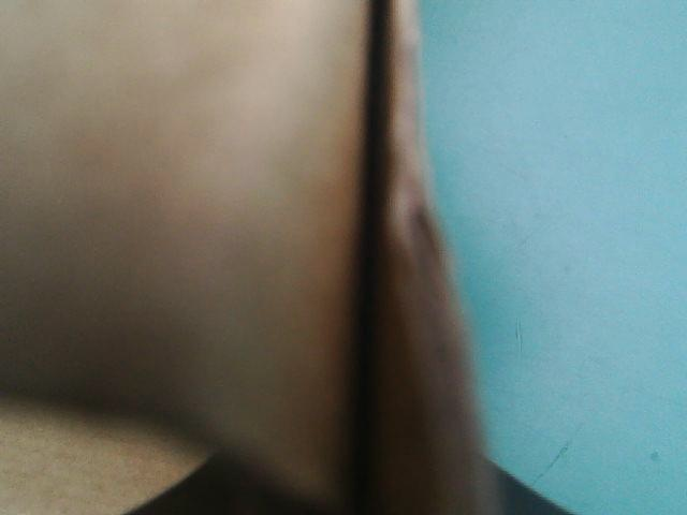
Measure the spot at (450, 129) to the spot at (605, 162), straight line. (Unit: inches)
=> ~2.9 in
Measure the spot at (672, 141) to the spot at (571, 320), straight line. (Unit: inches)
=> ~3.6 in
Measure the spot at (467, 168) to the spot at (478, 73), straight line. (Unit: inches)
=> ~1.9 in
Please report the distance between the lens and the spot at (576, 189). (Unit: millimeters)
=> ~249 mm
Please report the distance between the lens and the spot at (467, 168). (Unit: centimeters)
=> ~25.9 cm
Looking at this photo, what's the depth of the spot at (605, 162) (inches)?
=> ~9.7 in
